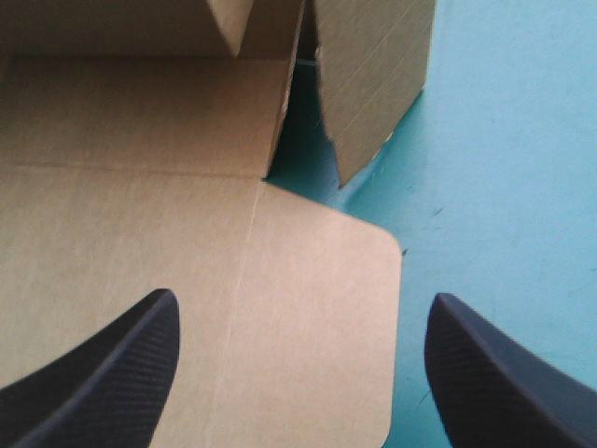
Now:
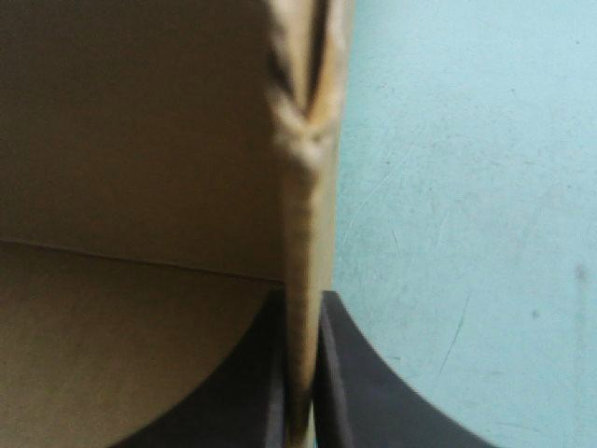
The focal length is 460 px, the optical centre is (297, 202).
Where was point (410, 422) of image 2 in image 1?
on the gripper
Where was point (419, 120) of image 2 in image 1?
out of view
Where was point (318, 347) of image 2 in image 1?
on the gripper
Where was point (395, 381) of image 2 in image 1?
on the gripper
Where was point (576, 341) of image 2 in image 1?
[453, 33]
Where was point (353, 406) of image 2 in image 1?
on the gripper
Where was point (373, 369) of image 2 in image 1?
on the gripper
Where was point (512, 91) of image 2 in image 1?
out of view
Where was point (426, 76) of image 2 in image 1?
out of view
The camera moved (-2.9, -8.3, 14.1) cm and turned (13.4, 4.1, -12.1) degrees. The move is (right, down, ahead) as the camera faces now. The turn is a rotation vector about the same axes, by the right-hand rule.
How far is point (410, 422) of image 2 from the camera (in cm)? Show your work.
In image 1: it moves with the camera, so can't triangulate
Estimated depth ≈ 6.6 cm
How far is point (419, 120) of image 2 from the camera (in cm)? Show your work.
In image 1: out of view, so can't triangulate
Estimated depth ≈ 31.3 cm
